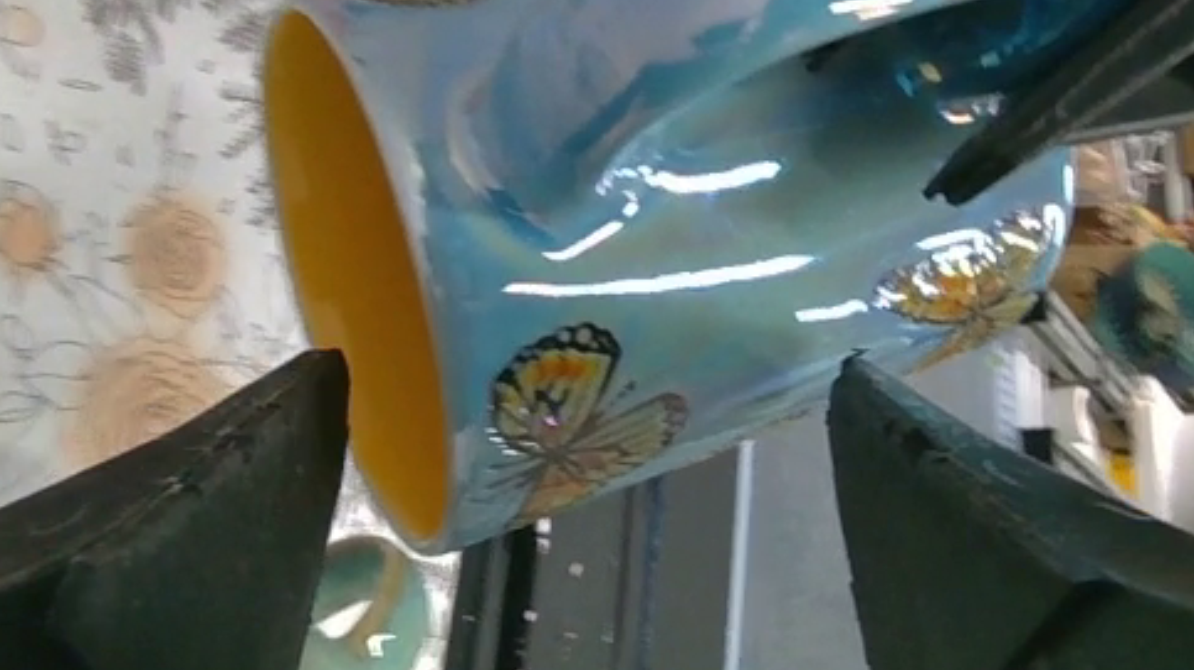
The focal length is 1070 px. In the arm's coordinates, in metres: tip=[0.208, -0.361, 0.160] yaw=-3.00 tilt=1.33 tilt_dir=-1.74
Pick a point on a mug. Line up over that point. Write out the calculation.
Mug: at (656, 196)
Where the gripper would land: (580, 377)
Gap right in the picture ≈ -0.022 m, ignoring height (the point only appears right of the landing spot because of the viewpoint)
Gap up in the picture ≈ 0.014 m
Picture right, in the arm's axes = (cos(yaw), sin(yaw)) = (cos(-3.00), sin(-3.00)) = (-0.990, -0.141)
Picture up, in the arm's axes = (-sin(yaw), cos(yaw)) = (0.141, -0.990)
Move = gap right × picture right + gap up × picture up = -0.022 × (-0.990, -0.141) + 0.014 × (0.141, -0.990) = (0.024, -0.011) m
New position = tip + move = (0.208, -0.361) + (0.024, -0.011) = (0.232, -0.372) m
Distance to move = √(0.024² + (-0.011)²) = 0.026 m
Lined up before moving (within 0.02 m)? 0.026 ≥ 0.02, so no
